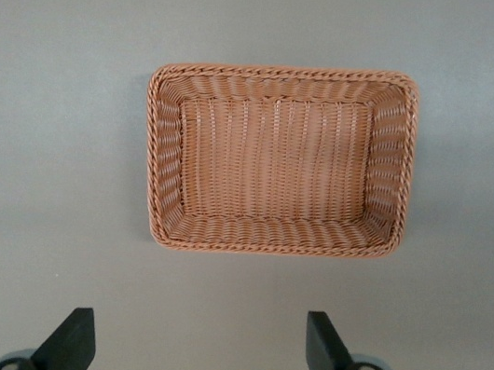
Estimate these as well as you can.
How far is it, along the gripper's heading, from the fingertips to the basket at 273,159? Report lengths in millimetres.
376 millimetres.
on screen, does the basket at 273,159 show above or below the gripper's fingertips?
Above.
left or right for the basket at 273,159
Right.
